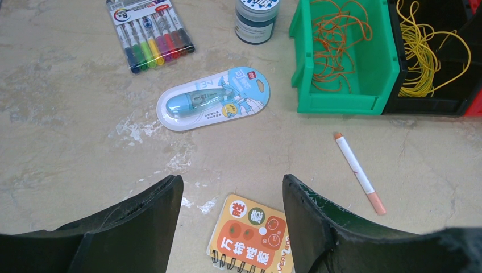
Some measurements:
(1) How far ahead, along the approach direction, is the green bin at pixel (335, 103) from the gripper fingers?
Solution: 176 millimeters
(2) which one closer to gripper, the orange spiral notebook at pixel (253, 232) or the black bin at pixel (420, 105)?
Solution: The orange spiral notebook
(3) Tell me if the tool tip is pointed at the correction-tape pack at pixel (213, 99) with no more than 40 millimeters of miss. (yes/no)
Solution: No
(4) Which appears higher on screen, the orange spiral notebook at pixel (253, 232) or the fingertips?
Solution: The fingertips
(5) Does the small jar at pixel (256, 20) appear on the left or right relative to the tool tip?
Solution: Right
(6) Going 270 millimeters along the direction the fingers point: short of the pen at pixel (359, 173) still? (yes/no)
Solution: No
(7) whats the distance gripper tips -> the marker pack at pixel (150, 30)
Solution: 328 millimeters
